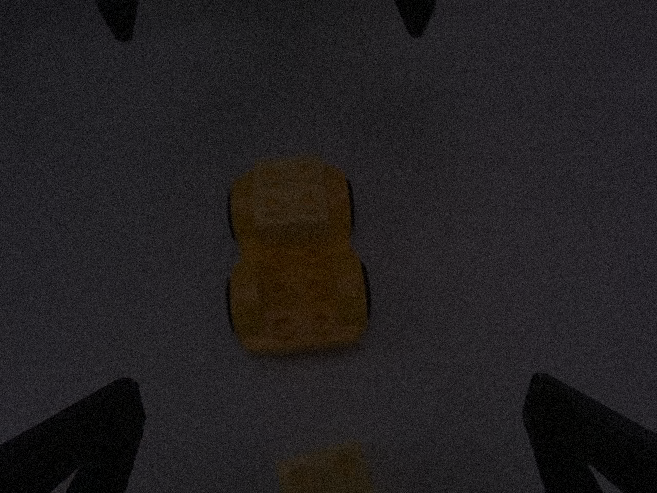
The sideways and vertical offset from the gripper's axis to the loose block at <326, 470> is 0.2 centimeters to the left and 6.3 centimeters down.
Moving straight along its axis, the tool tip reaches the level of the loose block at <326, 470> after 2.6 centimeters.
